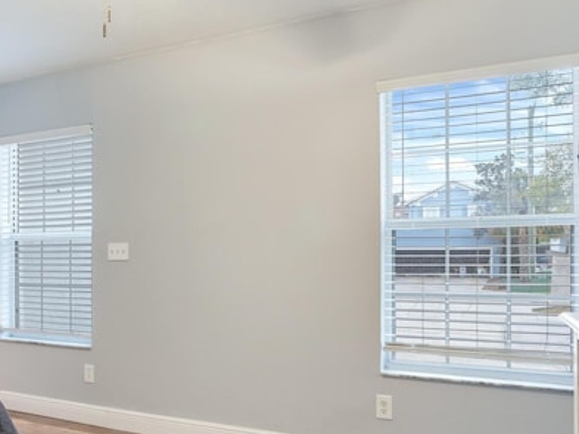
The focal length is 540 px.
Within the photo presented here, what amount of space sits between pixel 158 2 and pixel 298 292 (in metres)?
1.65

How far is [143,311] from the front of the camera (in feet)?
10.7

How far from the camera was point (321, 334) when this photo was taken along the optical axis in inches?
112

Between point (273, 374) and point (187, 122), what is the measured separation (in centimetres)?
156

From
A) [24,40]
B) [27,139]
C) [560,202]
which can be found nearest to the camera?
[560,202]

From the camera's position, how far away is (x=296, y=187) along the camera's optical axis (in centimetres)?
295

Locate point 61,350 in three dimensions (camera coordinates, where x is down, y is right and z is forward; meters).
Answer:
(0.91, -1.56, 3.50)

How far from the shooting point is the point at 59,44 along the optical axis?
325 centimetres

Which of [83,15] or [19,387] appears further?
[19,387]

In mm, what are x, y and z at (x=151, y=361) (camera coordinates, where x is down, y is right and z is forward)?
(895, -859, 3213)

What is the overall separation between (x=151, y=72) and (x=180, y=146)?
1.73 ft

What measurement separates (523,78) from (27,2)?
2.42 meters

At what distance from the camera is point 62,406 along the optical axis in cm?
344

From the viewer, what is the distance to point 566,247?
2517 millimetres

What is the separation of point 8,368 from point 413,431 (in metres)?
2.84

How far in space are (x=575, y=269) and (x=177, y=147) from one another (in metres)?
2.18

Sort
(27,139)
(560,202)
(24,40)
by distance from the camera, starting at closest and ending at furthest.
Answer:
(560,202) < (24,40) < (27,139)

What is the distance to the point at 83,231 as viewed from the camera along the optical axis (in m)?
3.53

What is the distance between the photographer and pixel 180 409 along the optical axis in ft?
10.2

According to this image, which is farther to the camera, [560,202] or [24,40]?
[24,40]

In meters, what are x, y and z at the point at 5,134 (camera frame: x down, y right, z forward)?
(-0.60, -2.07, 3.83)

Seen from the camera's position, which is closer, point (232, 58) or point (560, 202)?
point (560, 202)

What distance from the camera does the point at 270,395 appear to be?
292cm
